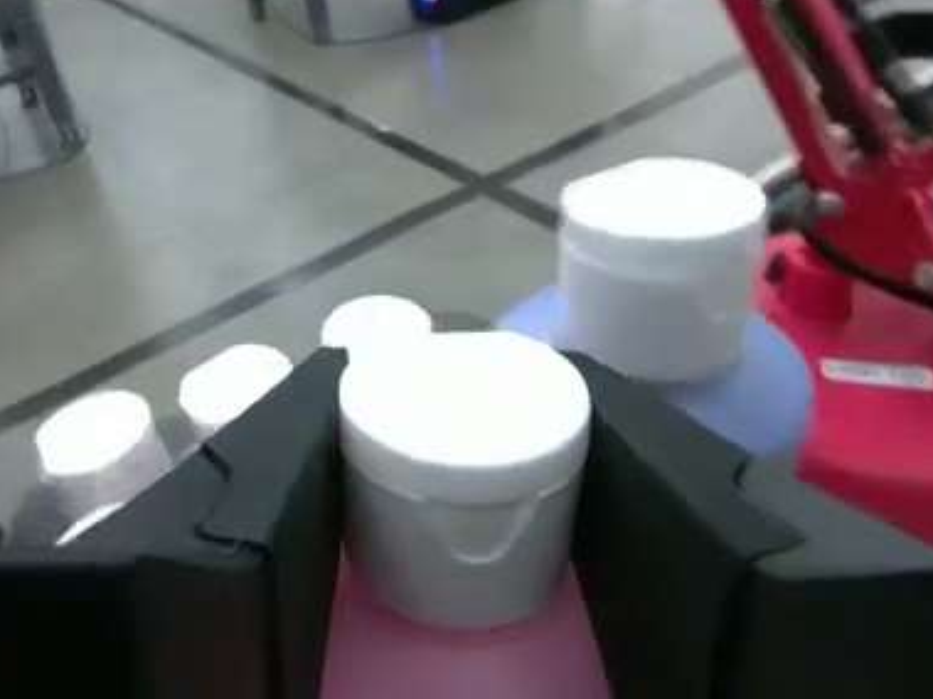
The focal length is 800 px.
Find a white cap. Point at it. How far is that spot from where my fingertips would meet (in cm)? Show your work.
Where the fingertips would meet: pixel (451, 402), depth ≈ 11.0 cm
White cap: pixel (227, 382), depth ≈ 18.9 cm
Forward = object depth - fingertip depth = 18.9 - 11.0 = 7.9 cm
Right of the fingertips ≈ -4.5 cm
Down from the fingertips ≈ 0.9 cm
Straight-line distance = √(forward² + right² + down²) = √(7.9² + (-4.5)² + 0.9²) = 9.1 cm
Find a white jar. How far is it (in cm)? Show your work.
Location: (461, 407)
Opposite edges: (465, 333), (465, 628)
Size in the image = 628 - 333 = 295 px
Actual size ≈ 3.2 cm
Distance from the camera = focal length · actual size / size in the image = 800 · 3.2 / 295 = 8.7 cm
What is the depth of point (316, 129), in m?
2.631
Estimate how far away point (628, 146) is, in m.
2.262
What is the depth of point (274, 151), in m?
2.527
